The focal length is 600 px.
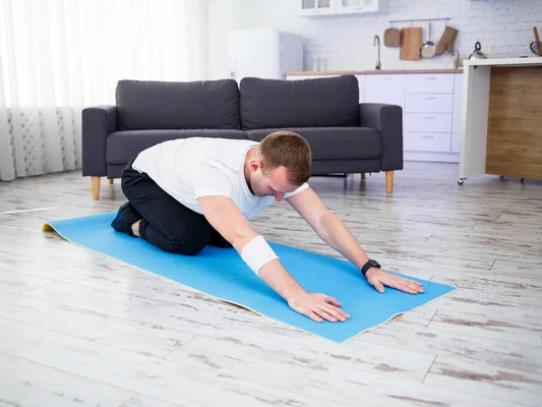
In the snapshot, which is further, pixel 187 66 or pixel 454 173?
pixel 187 66

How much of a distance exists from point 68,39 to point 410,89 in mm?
3088

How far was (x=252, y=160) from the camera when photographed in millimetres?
1844

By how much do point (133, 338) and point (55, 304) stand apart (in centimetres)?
40

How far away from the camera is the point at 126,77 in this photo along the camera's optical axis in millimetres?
5673

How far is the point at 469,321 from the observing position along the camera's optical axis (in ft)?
5.66

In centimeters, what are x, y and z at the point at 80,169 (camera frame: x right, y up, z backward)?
(-167, 30, -527)

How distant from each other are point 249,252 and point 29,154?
11.9ft

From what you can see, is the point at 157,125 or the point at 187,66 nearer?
the point at 157,125

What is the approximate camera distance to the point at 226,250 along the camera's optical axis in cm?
248

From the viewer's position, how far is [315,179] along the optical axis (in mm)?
4668

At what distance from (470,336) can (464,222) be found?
154 centimetres

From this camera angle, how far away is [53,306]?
1859 mm

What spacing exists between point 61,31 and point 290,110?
6.83 feet

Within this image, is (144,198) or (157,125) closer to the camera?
(144,198)

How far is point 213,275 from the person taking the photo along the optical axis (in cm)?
214

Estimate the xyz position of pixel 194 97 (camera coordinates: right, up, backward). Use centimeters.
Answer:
(-54, 75, -425)

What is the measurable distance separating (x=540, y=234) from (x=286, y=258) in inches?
49.5

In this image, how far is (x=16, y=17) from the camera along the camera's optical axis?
15.0 feet

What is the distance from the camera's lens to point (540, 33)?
5.56m

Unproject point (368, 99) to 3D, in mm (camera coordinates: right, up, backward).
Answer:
(954, 1018, -5878)

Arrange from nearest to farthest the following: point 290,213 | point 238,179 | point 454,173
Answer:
point 238,179
point 290,213
point 454,173

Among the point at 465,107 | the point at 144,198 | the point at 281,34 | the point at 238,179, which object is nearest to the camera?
the point at 238,179
